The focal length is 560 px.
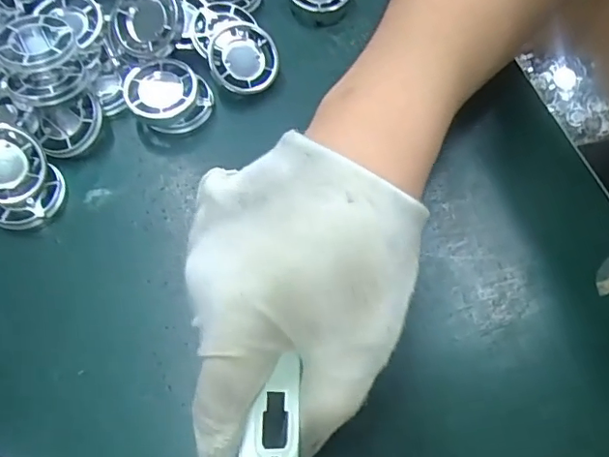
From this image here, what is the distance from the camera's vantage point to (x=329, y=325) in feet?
0.646

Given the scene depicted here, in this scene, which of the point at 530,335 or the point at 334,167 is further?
the point at 530,335

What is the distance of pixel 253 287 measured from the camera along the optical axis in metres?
0.185

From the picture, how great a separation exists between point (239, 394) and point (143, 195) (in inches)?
5.27

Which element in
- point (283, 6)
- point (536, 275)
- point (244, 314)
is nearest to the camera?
point (244, 314)

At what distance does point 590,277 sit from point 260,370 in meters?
0.172

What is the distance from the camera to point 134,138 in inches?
12.02

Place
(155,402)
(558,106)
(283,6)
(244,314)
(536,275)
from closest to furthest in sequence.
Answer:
(244,314), (155,402), (536,275), (283,6), (558,106)

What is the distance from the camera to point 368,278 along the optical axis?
0.651 ft

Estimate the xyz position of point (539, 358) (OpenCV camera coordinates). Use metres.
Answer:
(0.107, 0.059, 0.254)

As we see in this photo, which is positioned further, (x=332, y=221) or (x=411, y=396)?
(x=411, y=396)

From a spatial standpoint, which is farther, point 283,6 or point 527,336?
point 283,6

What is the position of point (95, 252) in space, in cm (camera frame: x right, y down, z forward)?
(-10.3, 1.2, 27.6)

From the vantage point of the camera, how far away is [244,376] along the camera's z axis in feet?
0.627

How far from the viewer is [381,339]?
0.671ft

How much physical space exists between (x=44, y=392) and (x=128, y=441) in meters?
0.042

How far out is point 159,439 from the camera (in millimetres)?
236

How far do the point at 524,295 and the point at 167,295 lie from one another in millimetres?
169

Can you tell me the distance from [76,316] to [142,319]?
0.100ft

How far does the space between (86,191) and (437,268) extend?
0.182 meters

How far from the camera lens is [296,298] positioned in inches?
7.42

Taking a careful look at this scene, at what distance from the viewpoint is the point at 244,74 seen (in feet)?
1.013

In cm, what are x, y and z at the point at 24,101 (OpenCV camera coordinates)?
(-13.7, -6.2, 27.4)
